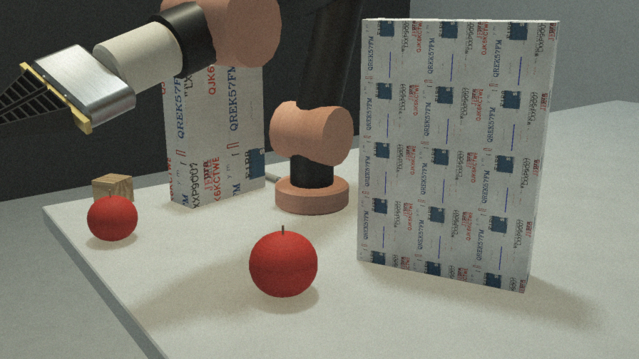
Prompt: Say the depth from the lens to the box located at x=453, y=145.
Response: about 60.9 cm

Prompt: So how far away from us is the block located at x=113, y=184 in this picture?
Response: about 85.6 cm

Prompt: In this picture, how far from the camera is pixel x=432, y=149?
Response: about 62.1 cm

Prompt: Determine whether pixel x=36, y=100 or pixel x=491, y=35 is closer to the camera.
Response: pixel x=36, y=100

